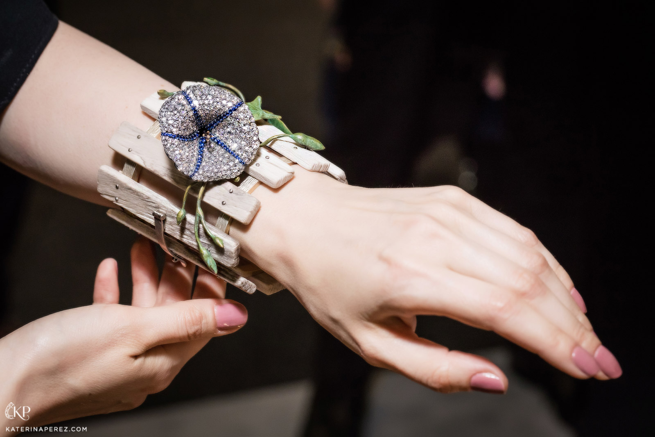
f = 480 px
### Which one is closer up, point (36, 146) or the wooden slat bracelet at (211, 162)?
the wooden slat bracelet at (211, 162)

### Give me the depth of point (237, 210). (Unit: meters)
roughly 0.209 metres

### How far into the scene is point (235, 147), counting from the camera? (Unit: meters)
roughly 0.212 metres

